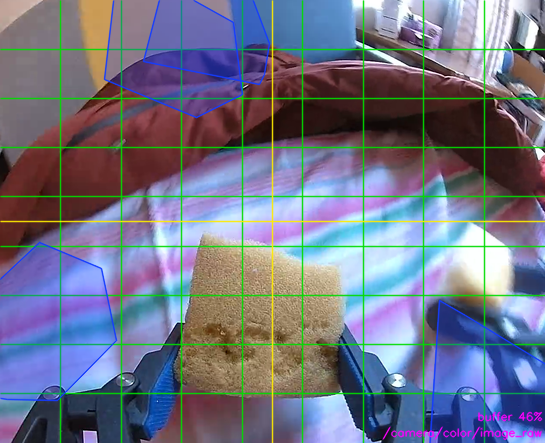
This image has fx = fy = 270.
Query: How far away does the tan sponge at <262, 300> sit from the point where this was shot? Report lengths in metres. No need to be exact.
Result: roughly 0.09 meters
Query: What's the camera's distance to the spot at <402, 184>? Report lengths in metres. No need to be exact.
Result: roughly 0.22 meters
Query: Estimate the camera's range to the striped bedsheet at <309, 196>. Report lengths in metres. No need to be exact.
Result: roughly 0.20 meters
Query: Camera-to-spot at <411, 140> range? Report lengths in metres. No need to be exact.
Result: roughly 0.27 meters
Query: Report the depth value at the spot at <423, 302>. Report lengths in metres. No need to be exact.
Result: roughly 0.15 meters
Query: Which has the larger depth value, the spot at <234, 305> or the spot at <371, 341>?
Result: the spot at <371, 341>
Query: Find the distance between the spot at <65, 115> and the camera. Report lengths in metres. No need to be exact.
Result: roughly 0.52 meters
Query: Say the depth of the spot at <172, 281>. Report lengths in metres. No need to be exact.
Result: roughly 0.15 meters
